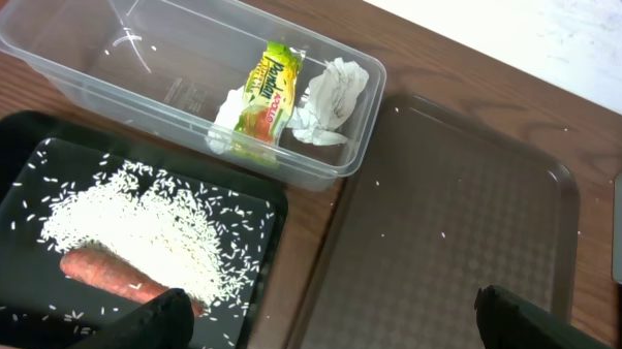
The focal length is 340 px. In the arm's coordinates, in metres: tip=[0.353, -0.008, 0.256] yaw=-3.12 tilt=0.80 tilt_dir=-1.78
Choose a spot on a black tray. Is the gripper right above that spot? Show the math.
Black tray: pixel (34, 284)
Going straight down, the gripper lands at: (269, 299)
Offset right in the picture ≈ -0.213 m
Offset up in the picture ≈ 0.010 m
Picture right, in the arm's axes = (cos(yaw), sin(yaw)) = (cos(-3.12), sin(-3.12)) = (-1.000, -0.022)
Picture up, in the arm's axes = (-sin(yaw), cos(yaw)) = (0.022, -1.000)
Move = offset right × picture right + offset up × picture up = -0.213 × (-1.000, -0.022) + 0.010 × (0.022, -1.000) = (0.213, -0.005) m
New position = tip + move = (0.353, -0.008) + (0.213, -0.005) = (0.566, -0.013) m
Length of the move = √(0.213² + (-0.005)²) = 0.213 m
Lined up (within 0.02 m)? 0.213 ≥ 0.02, so no
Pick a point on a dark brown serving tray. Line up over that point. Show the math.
Dark brown serving tray: pixel (455, 223)
Going straight down, the gripper lands at: (269, 299)
Offset right in the picture ≈ 0.215 m
Offset up in the picture ≈ 0.089 m
Picture right, in the arm's axes = (cos(yaw), sin(yaw)) = (cos(-3.12), sin(-3.12)) = (-1.000, -0.022)
Picture up, in the arm's axes = (-sin(yaw), cos(yaw)) = (0.022, -1.000)
Move = offset right × picture right + offset up × picture up = 0.215 × (-1.000, -0.022) + 0.089 × (0.022, -1.000) = (-0.213, -0.094) m
New position = tip + move = (0.353, -0.008) + (-0.213, -0.094) = (0.140, -0.102) m
Length of the move = √((-0.213)² + (-0.094)²) = 0.233 m
Lined up already (within 0.02 m)? 0.233 ≥ 0.02, so no
